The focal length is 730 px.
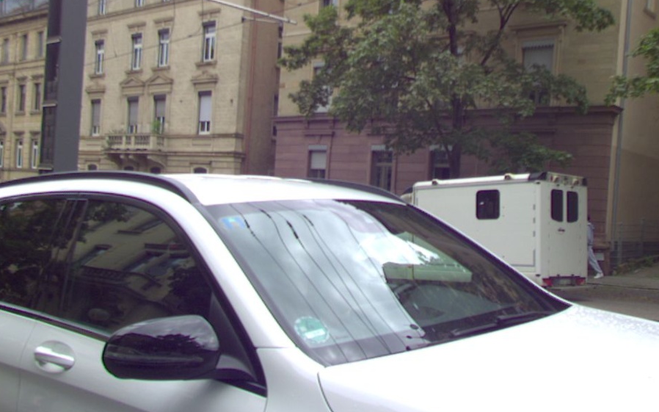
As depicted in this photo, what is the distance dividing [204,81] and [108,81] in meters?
8.66

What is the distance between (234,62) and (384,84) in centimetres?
1511

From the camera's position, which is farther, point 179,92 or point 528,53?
point 179,92

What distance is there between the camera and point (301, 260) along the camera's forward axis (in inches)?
143

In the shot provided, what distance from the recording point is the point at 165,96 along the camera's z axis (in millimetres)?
37347

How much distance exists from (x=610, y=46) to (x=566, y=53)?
139cm

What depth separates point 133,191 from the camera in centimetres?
386

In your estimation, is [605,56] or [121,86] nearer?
[605,56]

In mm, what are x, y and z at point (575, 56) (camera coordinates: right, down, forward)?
(7837, -4610, 23418)

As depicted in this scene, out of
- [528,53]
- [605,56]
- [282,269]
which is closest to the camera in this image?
[282,269]

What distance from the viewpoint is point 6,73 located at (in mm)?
48883

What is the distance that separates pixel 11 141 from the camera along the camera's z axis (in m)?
48.2

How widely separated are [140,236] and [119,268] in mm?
534

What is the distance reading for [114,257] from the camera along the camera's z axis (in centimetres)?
381

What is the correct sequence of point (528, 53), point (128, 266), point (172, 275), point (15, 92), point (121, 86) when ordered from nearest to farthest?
1. point (128, 266)
2. point (172, 275)
3. point (528, 53)
4. point (121, 86)
5. point (15, 92)

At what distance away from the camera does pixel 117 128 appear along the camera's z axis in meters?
40.2

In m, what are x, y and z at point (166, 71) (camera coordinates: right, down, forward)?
(-8.42, -6.70, 37.59)

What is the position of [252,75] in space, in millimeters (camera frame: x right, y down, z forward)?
(-3615, -5980, 34448)

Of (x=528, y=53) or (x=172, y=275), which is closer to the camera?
(x=172, y=275)

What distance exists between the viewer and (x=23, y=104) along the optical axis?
47.2 metres

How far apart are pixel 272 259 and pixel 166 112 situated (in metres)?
34.9

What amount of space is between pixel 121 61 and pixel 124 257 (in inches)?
1519

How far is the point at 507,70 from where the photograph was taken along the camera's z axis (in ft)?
71.9
